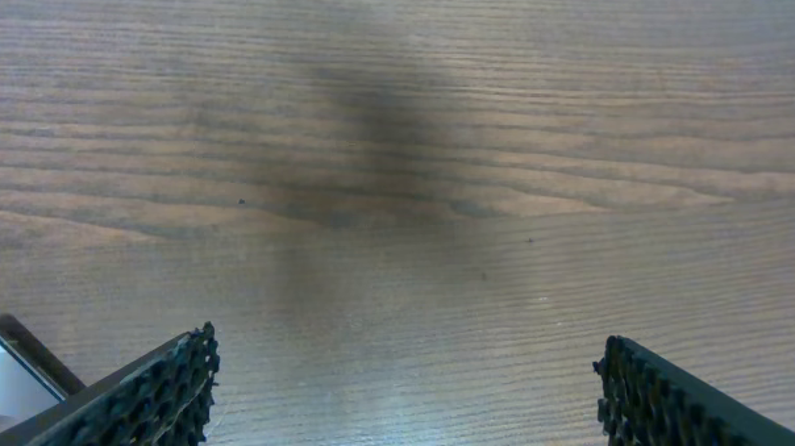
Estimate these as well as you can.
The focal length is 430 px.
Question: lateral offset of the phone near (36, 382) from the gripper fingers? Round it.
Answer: left 17 cm

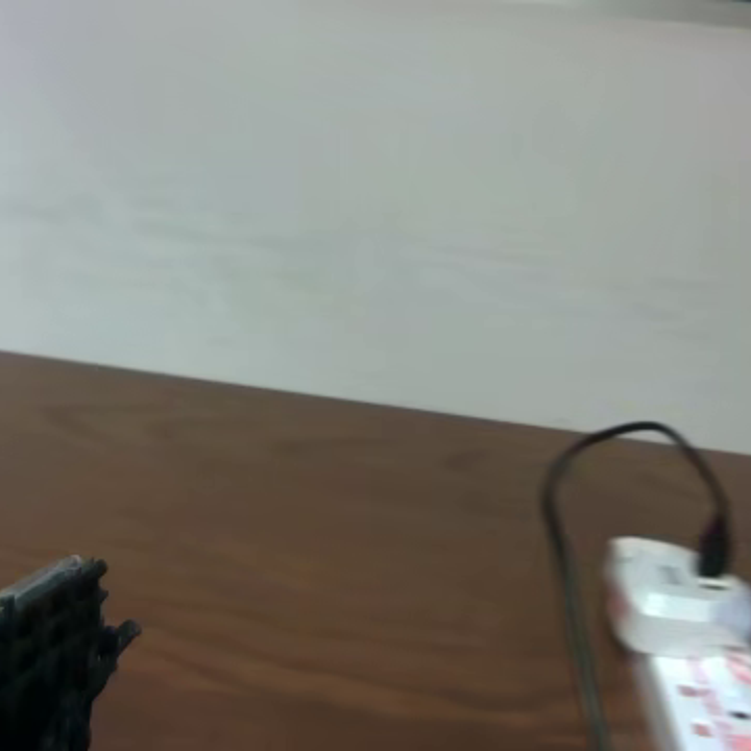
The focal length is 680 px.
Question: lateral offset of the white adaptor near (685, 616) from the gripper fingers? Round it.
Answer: right 13 cm

